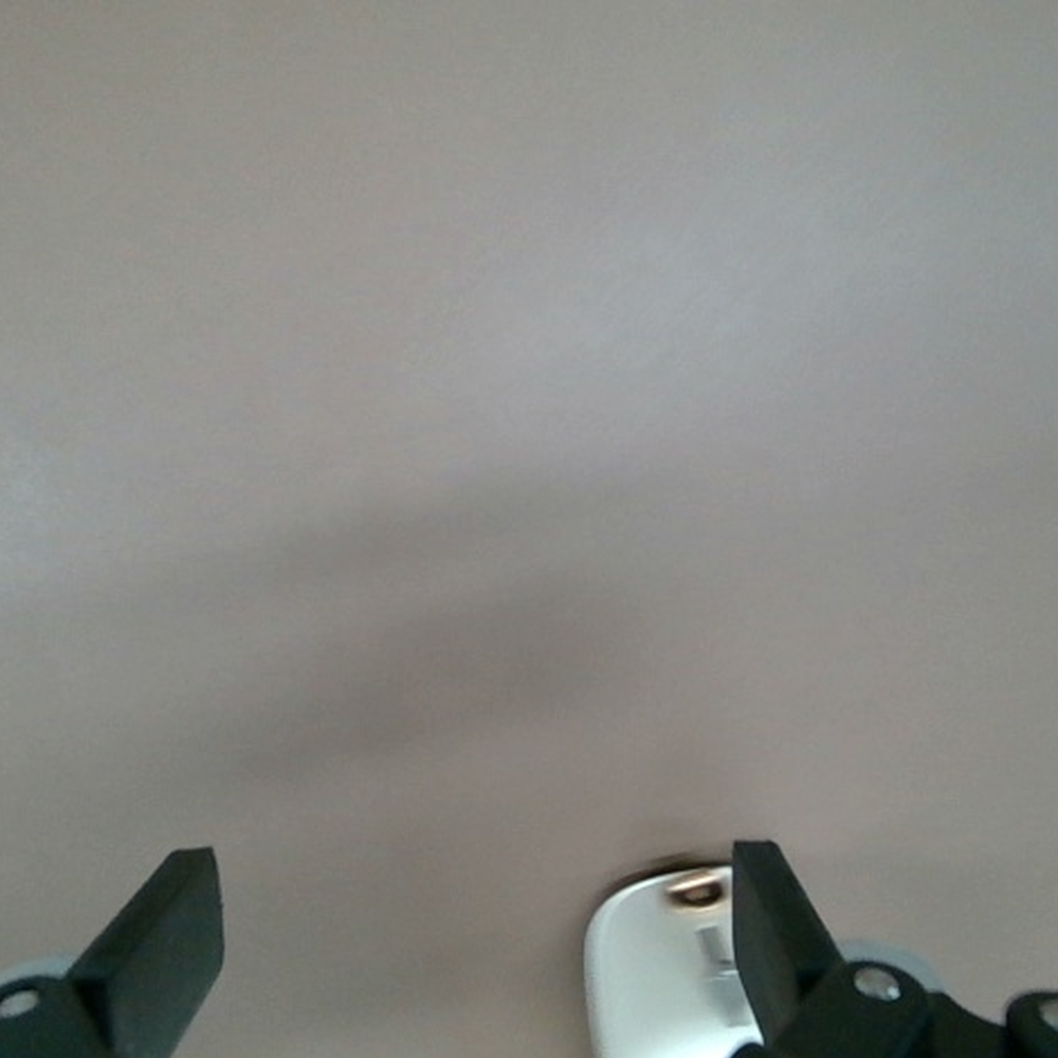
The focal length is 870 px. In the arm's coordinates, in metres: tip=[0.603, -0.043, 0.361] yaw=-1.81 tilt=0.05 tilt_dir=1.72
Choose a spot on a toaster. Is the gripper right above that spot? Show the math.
Toaster: pixel (654, 964)
Spot straight below the gripper: (538, 561)
Offset right in the image ≈ 0.064 m
Offset up in the image ≈ -0.210 m
Image right, in the arm's axes = (cos(yaw), sin(yaw)) = (cos(-1.81), sin(-1.81)) = (-0.237, -0.972)
Image up, in the arm's axes = (-sin(yaw), cos(yaw)) = (0.972, -0.237)
Move = offset right × image right + offset up × image up = 0.064 × (-0.237, -0.972) + (-0.210) × (0.972, -0.237) = (-0.219, -0.012) m
Target = tip + move = (0.603, -0.043) + (-0.219, -0.012) = (0.384, -0.055) m
Length of the move = √((-0.219)² + (-0.012)²) = 0.219 m
Lined up (within 0.02 m)? 0.219 ≥ 0.02, so no
